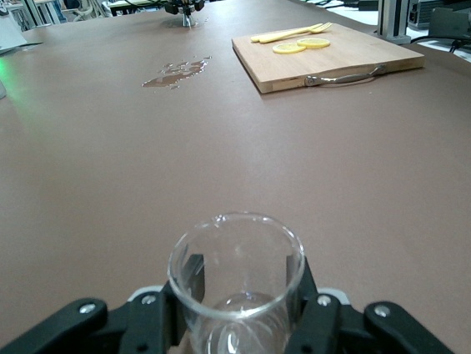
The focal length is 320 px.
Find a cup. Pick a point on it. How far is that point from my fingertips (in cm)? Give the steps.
Where the fingertips would meet: at (247, 272), depth ~ 16.4 cm
Cup: at (236, 282), depth ~ 16.5 cm
Forward = object depth - fingertip depth = 16.5 - 16.4 = 0.1 cm
Right of the fingertips ~ -0.6 cm
Down from the fingertips ~ 0.6 cm
Distance = sqrt(forward**2 + right**2 + down**2) = sqrt(0.1**2 + (-0.6)**2 + 0.6**2) = 0.9 cm
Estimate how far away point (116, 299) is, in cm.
17.5
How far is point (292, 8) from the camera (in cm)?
112.2
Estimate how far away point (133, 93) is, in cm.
48.8
